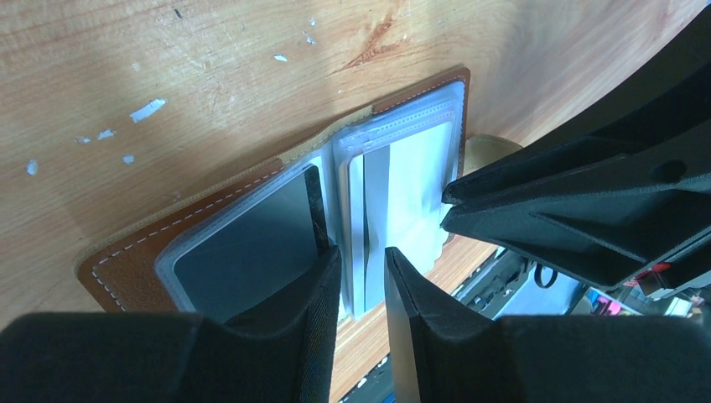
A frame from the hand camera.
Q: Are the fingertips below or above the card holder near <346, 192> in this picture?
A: Below.
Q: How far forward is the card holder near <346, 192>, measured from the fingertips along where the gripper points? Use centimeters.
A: 1.0 centimeters.
